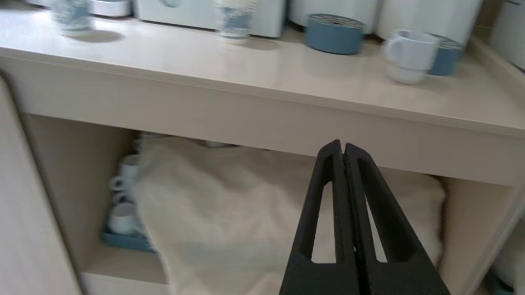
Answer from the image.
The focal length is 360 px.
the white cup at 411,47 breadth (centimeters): 8
